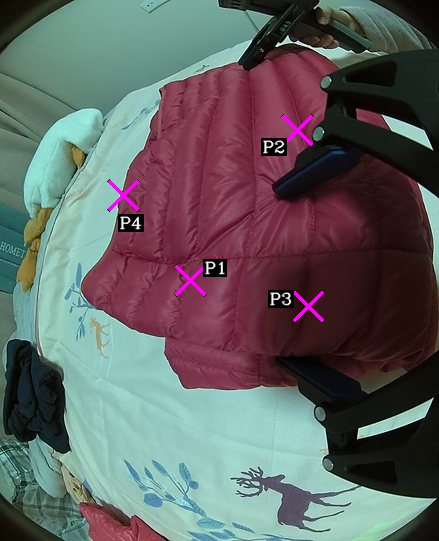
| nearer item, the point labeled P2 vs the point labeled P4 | point labeled P2 |
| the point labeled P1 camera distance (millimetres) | 119 |
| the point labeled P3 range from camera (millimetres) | 90 |
